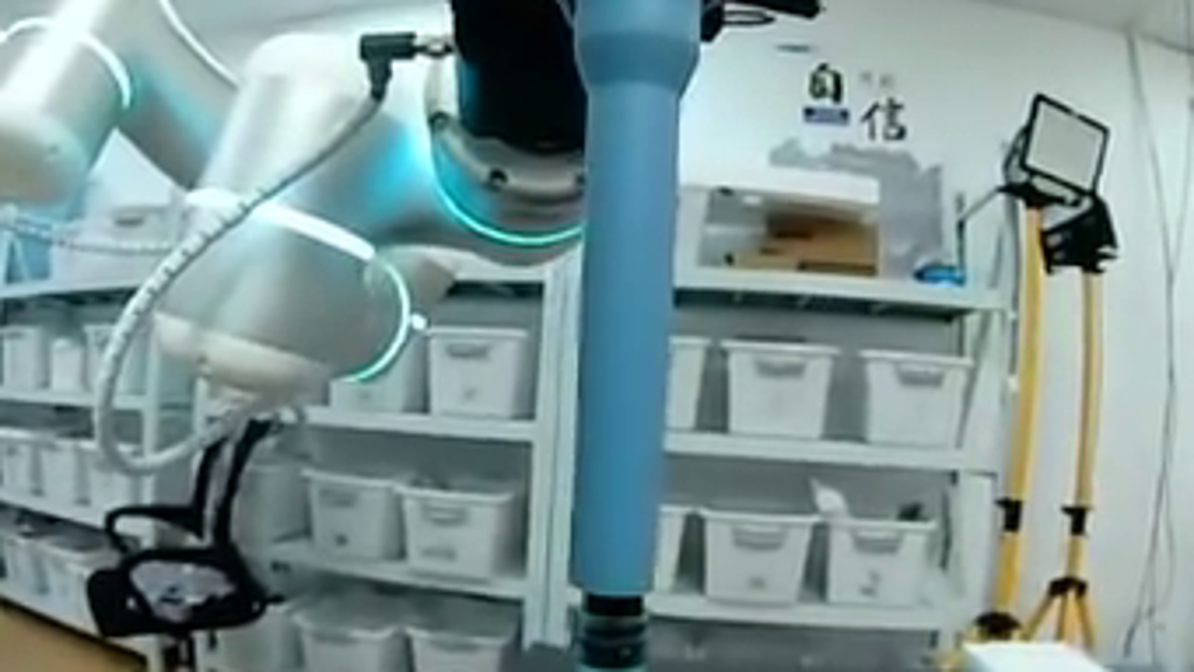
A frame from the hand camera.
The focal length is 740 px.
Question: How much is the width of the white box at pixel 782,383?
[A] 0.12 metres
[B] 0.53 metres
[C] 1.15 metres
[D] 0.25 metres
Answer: [D]

